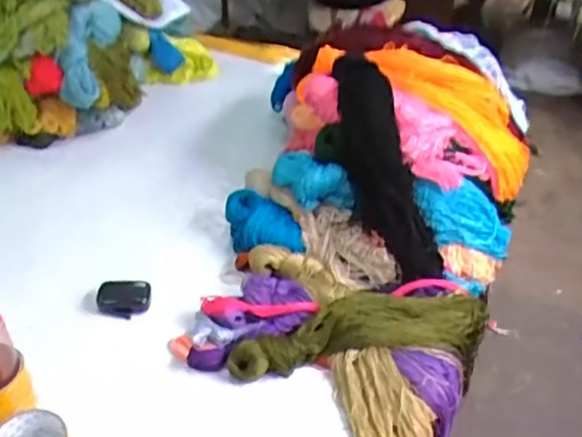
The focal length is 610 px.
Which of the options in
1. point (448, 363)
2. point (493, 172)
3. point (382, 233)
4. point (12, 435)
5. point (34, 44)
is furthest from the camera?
point (34, 44)

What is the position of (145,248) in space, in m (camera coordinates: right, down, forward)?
(-0.250, 0.051, 1.048)

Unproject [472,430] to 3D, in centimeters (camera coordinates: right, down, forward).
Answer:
(44.6, 52.1, 149.8)

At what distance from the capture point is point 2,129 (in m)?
1.246

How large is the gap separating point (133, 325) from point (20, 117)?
0.548 m

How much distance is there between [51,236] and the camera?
3.383ft

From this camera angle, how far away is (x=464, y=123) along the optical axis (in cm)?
105.3

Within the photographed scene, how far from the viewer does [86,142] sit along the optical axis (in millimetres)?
1317

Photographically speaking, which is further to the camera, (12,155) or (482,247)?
(12,155)

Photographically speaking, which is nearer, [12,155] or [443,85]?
[443,85]

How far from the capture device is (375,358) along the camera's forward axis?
2.722 ft

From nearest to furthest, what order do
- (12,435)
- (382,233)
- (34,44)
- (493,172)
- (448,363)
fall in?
(12,435)
(448,363)
(382,233)
(493,172)
(34,44)

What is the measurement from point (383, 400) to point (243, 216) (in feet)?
1.288

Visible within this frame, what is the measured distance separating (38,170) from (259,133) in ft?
1.523

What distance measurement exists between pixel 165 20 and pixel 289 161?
2.539 ft

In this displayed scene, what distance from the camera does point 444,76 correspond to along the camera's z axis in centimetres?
110.7

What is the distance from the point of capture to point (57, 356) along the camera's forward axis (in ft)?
3.337

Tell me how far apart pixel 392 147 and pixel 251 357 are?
0.395 metres

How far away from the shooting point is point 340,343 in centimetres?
84.6

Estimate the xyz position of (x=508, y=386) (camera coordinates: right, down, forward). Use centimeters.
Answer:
(57.5, 44.5, 161.5)

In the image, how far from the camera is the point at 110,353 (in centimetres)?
101.6

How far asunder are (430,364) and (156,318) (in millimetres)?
439

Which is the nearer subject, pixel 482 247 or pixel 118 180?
pixel 482 247
